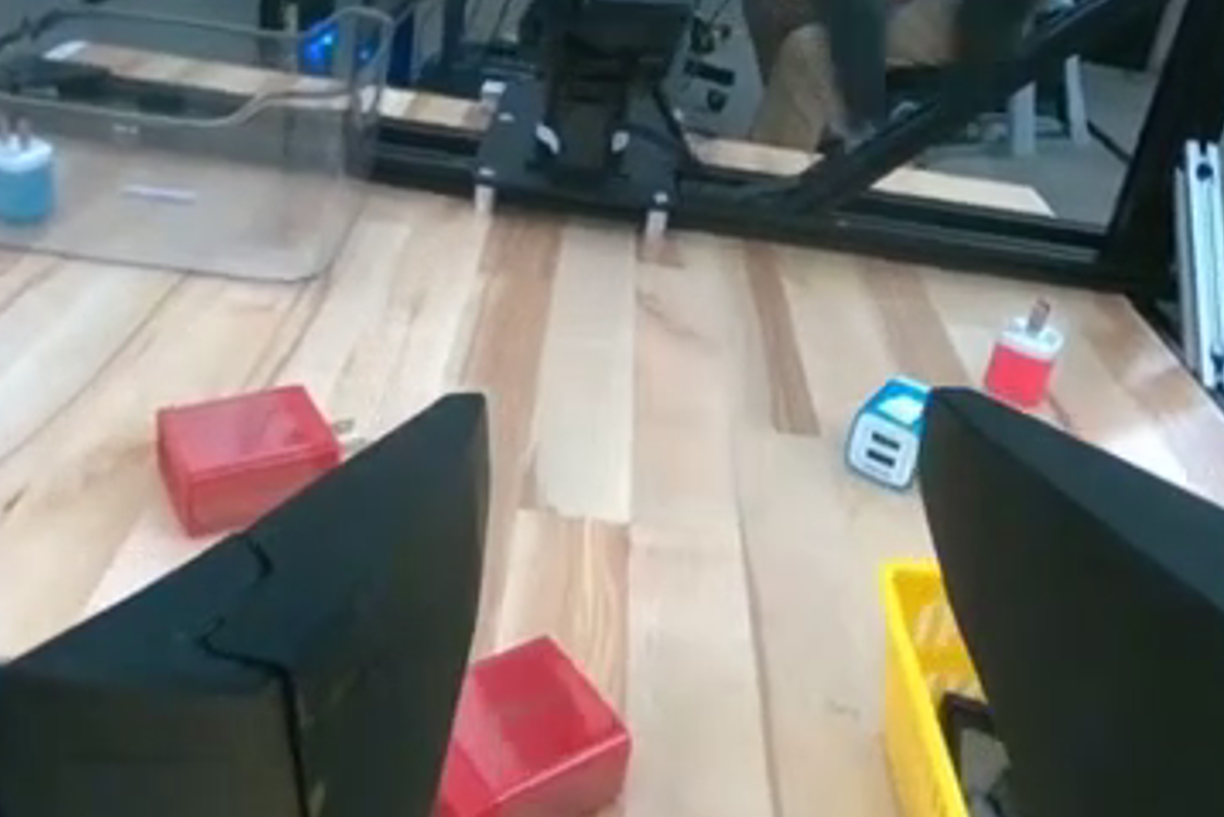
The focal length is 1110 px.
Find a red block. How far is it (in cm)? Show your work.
Pixel: (251, 442)
Edge pixels: (161, 476), (336, 444)
Size in pixels = sqrt((336 - 161)**2 + (476 - 444)**2) = 178 px
Physical size ~ 6.1 cm
Distance from the camera = focal length * physical size / size in pixels = 1110 * 6.1 / 178 = 38.0 cm
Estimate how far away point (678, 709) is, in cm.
35.5
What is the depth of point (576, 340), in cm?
56.0
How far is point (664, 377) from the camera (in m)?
0.541
